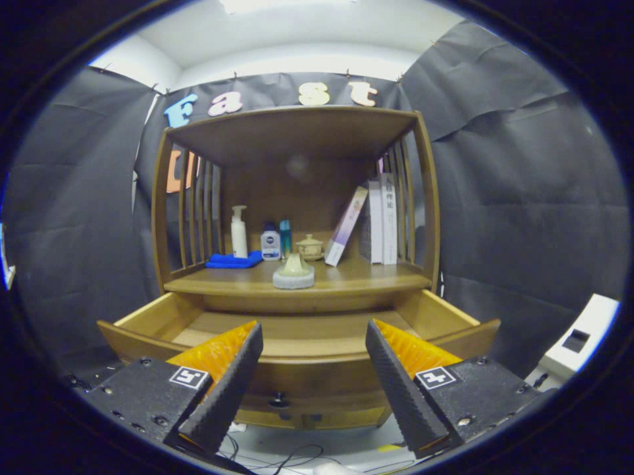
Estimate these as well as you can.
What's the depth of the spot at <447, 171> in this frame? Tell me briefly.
The spot at <447, 171> sits 84.7 cm from the camera.

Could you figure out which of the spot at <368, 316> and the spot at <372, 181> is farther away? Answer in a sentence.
Between the spot at <368, 316> and the spot at <372, 181>, the one lying at greater depth is the spot at <372, 181>.

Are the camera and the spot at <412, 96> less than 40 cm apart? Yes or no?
no

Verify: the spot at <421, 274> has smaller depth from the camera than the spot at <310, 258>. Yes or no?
yes

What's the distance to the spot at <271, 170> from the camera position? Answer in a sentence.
The spot at <271, 170> appears at a camera distance of 67.9 cm.

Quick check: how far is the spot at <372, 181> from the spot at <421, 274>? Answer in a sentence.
In the real scene, the spot at <372, 181> and the spot at <421, 274> are separated by 30.2 cm, point to point.

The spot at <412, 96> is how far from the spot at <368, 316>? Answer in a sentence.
From the spot at <368, 316> to the spot at <412, 96> it is 139.6 cm.

